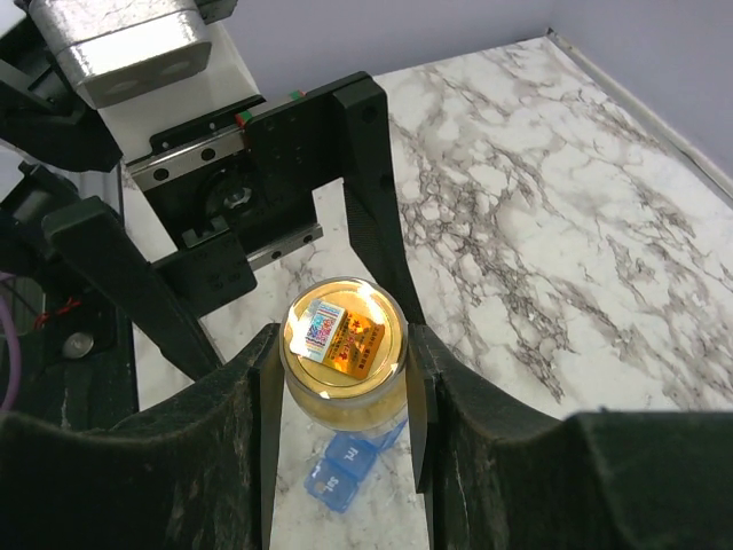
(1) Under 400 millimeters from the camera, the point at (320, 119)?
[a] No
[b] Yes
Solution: b
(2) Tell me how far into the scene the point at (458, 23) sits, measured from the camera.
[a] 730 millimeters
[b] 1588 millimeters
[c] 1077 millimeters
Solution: a
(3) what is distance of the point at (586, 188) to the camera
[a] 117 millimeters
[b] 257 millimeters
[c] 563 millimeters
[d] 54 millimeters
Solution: c
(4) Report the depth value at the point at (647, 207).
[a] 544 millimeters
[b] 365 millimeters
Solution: a
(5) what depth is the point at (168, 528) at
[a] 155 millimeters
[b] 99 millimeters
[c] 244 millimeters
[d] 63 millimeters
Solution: d
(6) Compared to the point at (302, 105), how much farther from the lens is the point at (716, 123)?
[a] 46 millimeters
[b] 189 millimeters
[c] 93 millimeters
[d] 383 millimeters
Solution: d
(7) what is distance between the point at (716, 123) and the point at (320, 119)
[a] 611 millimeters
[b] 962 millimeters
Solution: a
